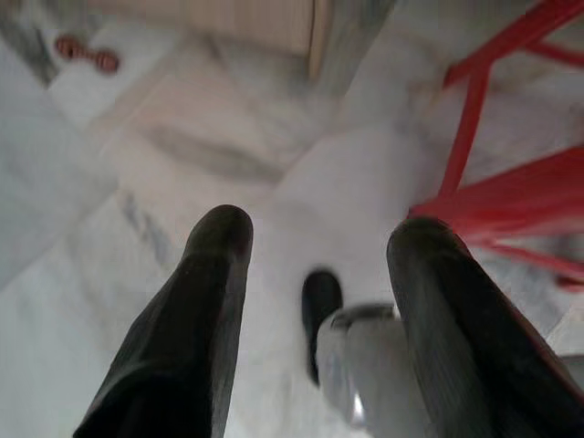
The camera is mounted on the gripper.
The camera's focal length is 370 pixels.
Does the spot at (397, 246) appear deeper in the image than the spot at (65, 323)? (Y/N)
Answer: N.
What is the distance between the camera and the spot at (187, 175) (millimetres)? No need to be exact. Leave out the unit.
Answer: 664
If you stretched a string from the spot at (65, 323) straight to the spot at (39, 238), how long would it be (millimetres)? No need to be exact. Leave out the unit.
Answer: 159
